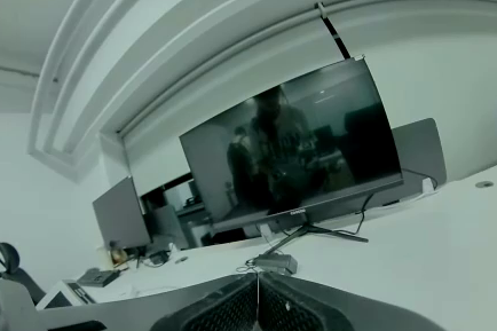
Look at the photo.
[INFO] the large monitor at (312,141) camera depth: 43 cm.
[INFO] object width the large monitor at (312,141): 36 cm.
